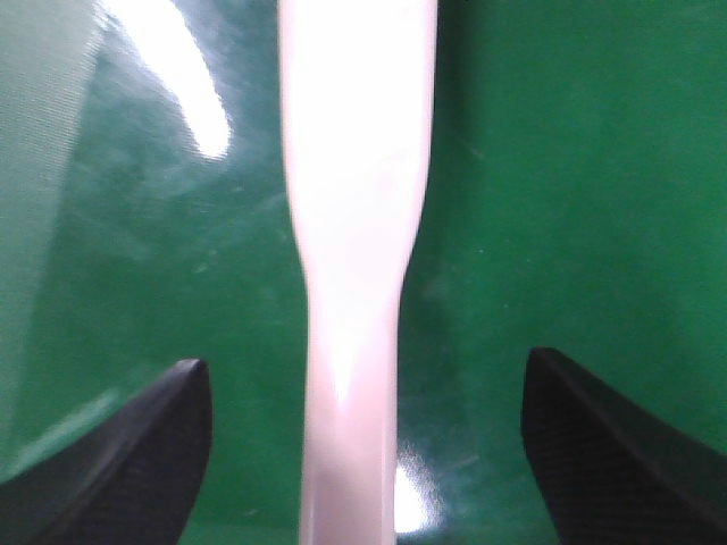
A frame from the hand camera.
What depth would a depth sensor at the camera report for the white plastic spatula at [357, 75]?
14.1 cm
